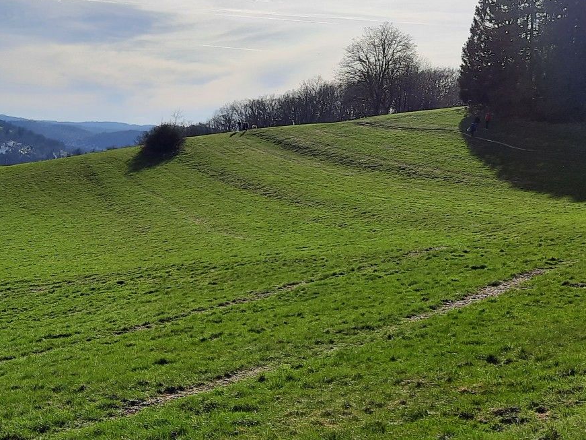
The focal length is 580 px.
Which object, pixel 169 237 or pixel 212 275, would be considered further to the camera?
pixel 169 237

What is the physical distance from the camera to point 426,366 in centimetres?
1316

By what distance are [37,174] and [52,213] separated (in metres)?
15.3

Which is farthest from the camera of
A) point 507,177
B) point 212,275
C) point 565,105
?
point 565,105

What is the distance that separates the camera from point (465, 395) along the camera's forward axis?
447 inches

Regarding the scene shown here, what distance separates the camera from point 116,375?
505 inches

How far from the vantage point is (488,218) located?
3535cm

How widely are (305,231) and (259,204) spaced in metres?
10.4

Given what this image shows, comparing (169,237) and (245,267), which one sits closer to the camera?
(245,267)

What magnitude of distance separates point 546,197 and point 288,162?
76.4ft

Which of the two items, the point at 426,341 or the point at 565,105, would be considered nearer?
the point at 426,341

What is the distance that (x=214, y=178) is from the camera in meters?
54.5

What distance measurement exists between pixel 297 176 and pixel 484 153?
1698 centimetres

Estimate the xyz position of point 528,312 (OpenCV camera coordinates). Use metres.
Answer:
(5.81, 2.43, 17.17)

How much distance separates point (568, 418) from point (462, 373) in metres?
2.97

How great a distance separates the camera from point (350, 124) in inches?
3048

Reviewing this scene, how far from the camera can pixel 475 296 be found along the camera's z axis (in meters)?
19.7

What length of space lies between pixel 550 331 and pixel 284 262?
1287 cm

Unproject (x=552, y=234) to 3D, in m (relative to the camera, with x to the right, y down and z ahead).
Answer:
(10.73, 0.70, 29.12)

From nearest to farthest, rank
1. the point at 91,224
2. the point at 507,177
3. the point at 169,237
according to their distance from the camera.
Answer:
the point at 169,237 < the point at 91,224 < the point at 507,177

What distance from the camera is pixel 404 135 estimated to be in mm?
68162

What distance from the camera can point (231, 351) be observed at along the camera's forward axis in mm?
14811

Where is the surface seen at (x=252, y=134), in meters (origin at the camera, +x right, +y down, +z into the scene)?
(-5.49, -10.57, 73.74)
